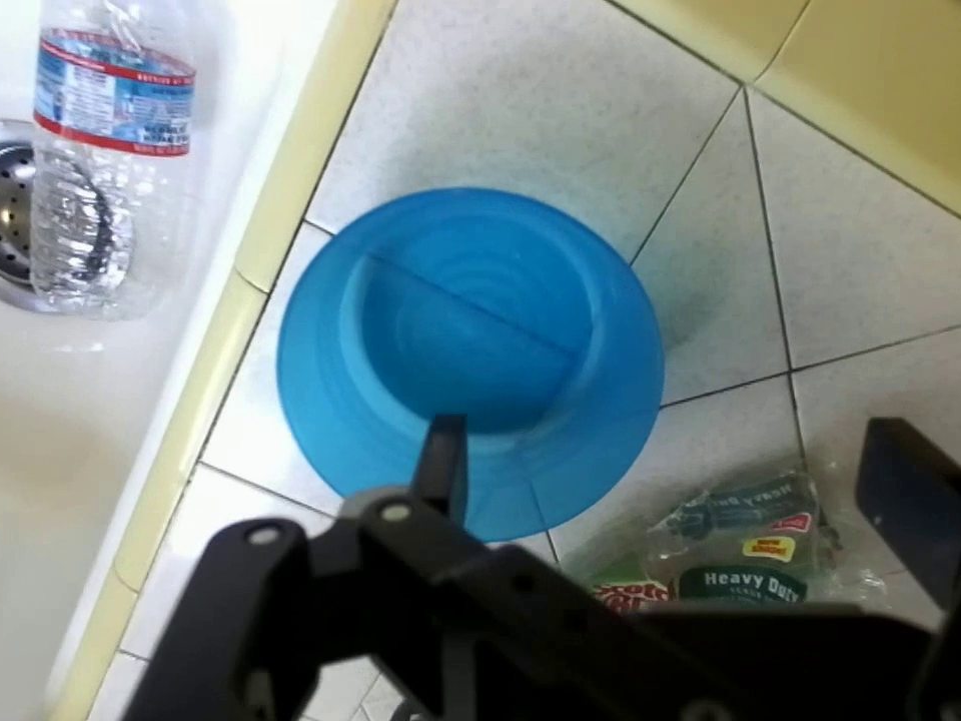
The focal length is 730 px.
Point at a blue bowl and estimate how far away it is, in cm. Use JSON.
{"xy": [468, 311], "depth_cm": 26.2}
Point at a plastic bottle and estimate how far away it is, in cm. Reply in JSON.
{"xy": [117, 68], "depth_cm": 33.8}
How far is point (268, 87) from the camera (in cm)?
38.4
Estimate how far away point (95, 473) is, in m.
0.470
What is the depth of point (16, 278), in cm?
43.6
